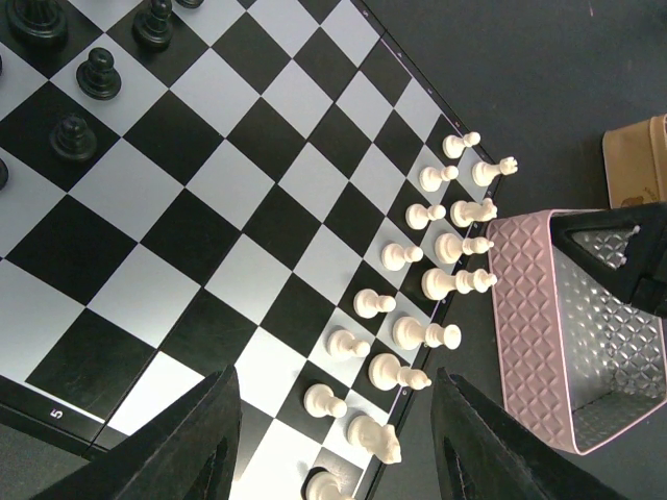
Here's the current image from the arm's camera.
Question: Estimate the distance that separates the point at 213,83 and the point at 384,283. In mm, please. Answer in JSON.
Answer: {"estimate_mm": 138}

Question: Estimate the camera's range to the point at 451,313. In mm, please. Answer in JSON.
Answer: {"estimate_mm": 289}

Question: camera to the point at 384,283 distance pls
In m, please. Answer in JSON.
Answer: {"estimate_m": 0.236}

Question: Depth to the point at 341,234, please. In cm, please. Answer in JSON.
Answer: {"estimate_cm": 22.4}

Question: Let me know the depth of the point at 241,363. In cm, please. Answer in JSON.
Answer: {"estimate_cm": 18.7}

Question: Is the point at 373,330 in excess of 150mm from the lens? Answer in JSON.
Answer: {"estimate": true}

